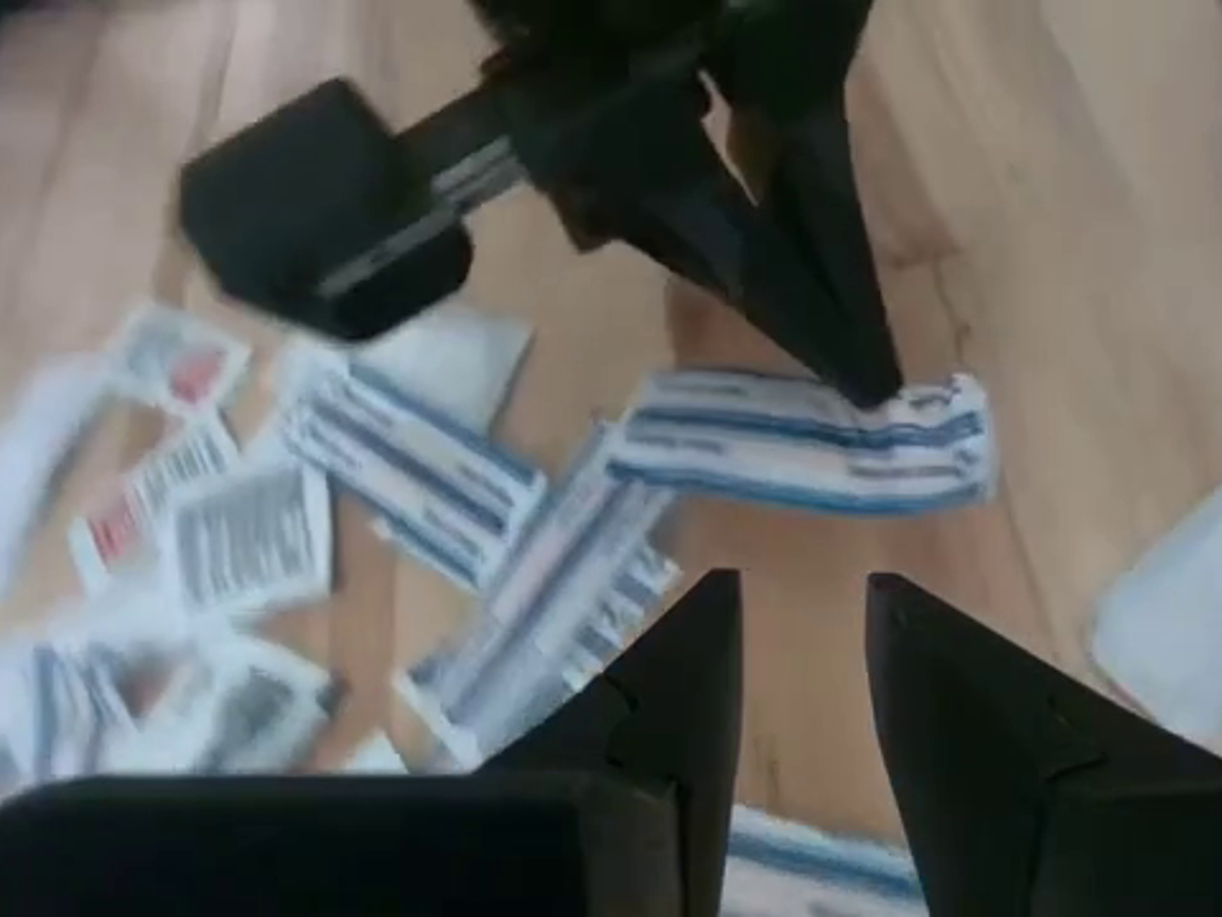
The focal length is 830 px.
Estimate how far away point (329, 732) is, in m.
0.214
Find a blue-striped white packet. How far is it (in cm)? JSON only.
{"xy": [739, 434], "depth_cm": 18.6}
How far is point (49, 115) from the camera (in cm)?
36.3
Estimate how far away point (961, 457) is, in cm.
16.8
